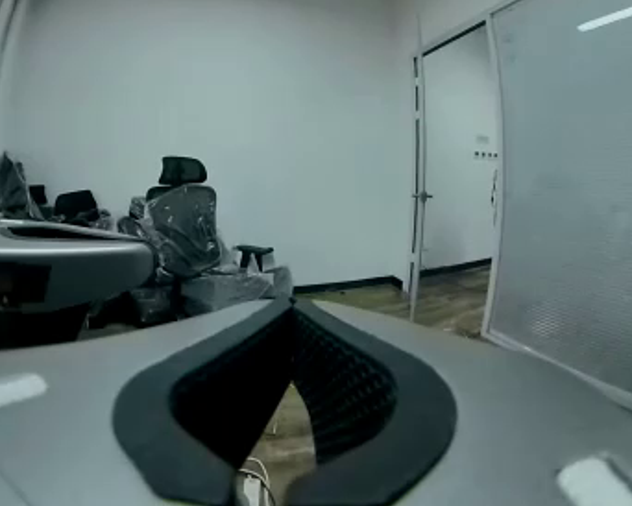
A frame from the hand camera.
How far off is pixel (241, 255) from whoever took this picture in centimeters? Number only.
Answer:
169
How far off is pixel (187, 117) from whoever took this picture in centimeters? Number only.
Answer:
184
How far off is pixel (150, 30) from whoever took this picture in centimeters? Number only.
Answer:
152
